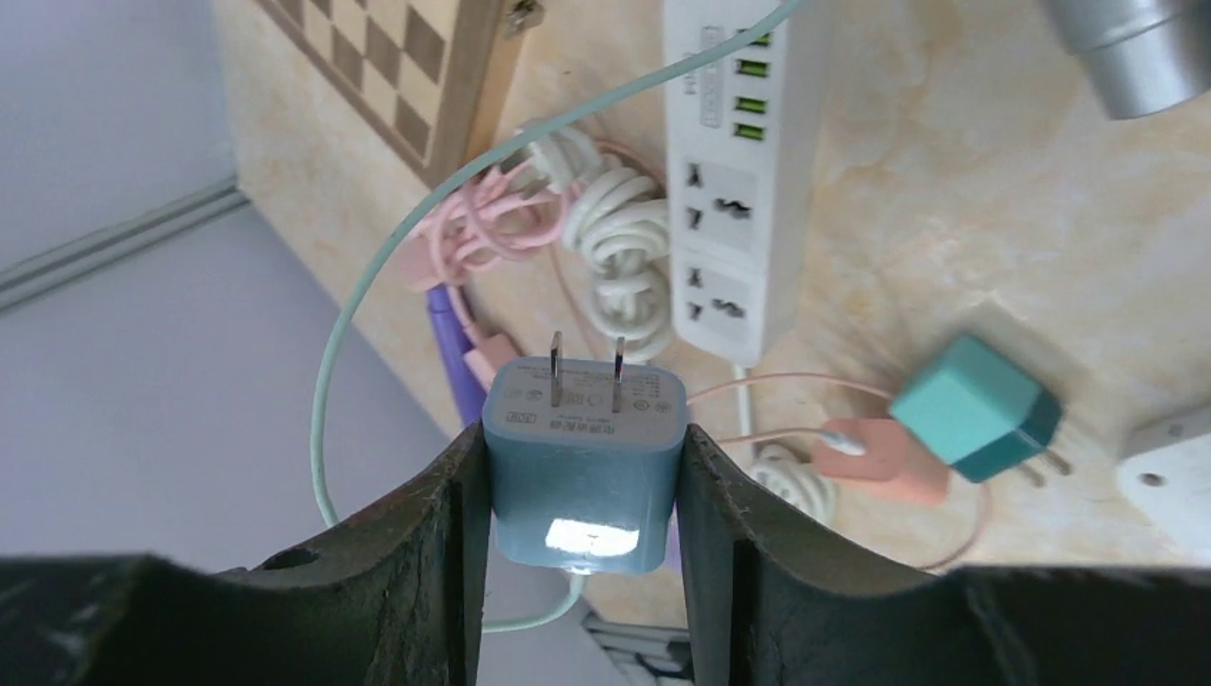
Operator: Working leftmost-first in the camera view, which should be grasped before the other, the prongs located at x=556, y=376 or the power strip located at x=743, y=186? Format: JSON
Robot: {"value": "the prongs"}
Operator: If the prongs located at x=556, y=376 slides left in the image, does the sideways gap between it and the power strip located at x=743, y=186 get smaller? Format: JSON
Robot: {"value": "no"}
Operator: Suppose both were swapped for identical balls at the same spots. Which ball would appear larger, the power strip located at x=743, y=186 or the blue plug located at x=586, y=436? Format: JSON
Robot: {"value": "the blue plug"}
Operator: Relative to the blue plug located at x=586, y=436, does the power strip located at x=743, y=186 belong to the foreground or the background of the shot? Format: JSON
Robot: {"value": "the background"}
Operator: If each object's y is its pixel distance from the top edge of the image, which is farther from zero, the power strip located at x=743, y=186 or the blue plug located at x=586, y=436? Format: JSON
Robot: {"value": "the blue plug"}
